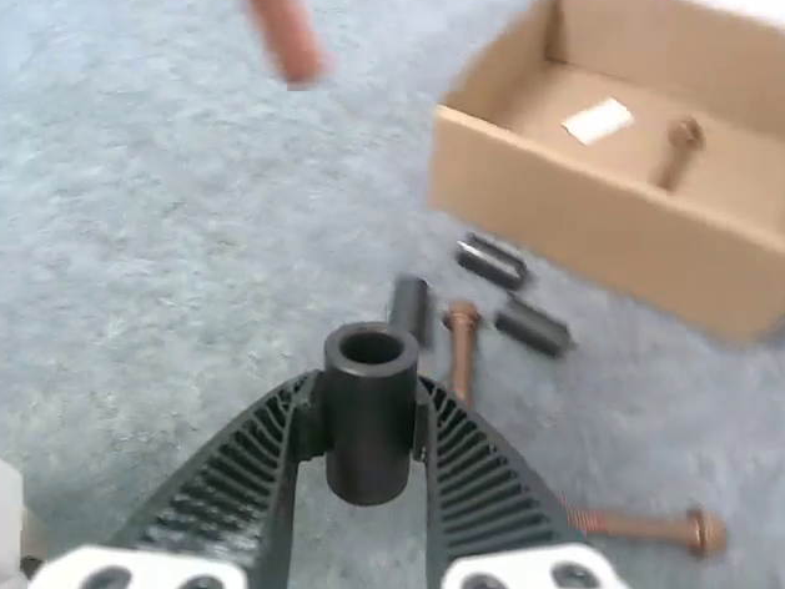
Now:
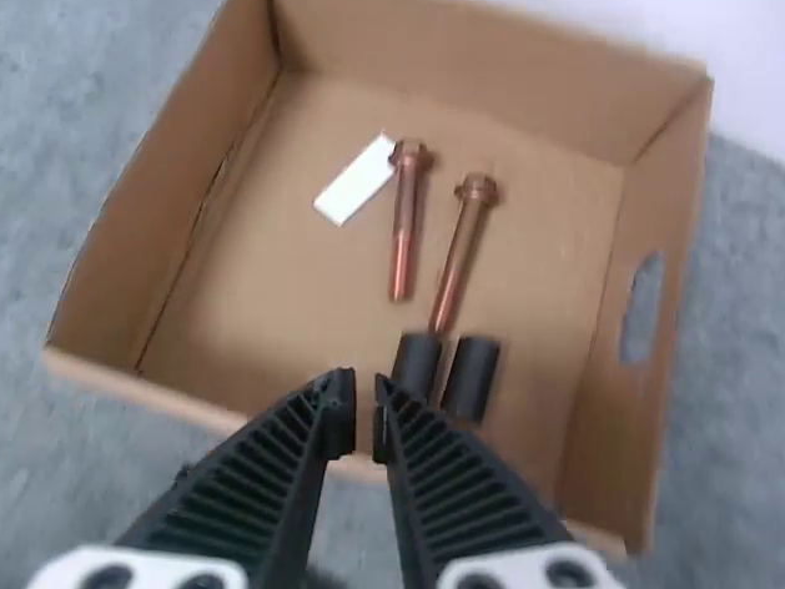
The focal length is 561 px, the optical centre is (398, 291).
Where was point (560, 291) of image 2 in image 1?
[743, 203]
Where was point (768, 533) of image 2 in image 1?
out of view
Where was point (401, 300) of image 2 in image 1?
hidden
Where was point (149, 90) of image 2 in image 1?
[458, 60]
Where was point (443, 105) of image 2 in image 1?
[657, 91]
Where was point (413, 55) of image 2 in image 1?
[646, 47]
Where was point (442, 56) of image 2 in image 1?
[667, 47]
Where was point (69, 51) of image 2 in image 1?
[411, 37]
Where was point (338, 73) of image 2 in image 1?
[585, 64]
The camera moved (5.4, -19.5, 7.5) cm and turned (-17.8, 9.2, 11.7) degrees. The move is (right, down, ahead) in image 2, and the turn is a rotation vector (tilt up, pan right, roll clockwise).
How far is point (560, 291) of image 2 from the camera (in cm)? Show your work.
In image 1: (743, 203)
Lens distortion: small
With the camera's turn undone = (743, 203) rotated by (17.8, -9.2, -11.7) degrees = (618, -40)
Parallax in y = -40 - 291 = -331 px
Pixels from centre = -40 - 291 = -331 px
Depth = (focal length · move down - pixels from centre · move ahead) / parallax = (561 · (-19.5) - (-331) · 7.5) / (-331) = (-10939.5 - (-2482.5)) / (-331) = -8457 / (-331) = 25.5 cm
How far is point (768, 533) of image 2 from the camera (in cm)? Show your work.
In image 1: out of view, so can't triangulate
Depth by eye ≈ 23.3 cm
